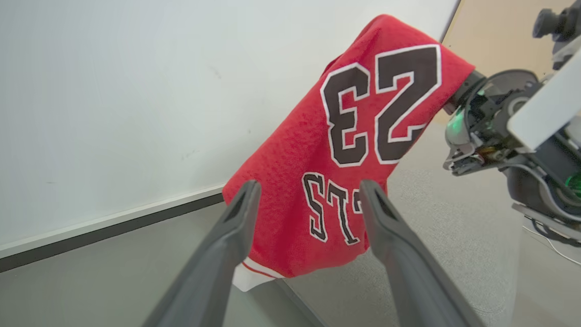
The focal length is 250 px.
distance camera the point at column 313, row 311 Answer: 47.9 centimetres
please estimate depth for the jersey at column 333, row 142 Answer: 20.7 centimetres
is the point at column 564, row 309 behind the point at column 182, row 71 depth-wise
Write 1 for yes and 0 for no. Answer: 1
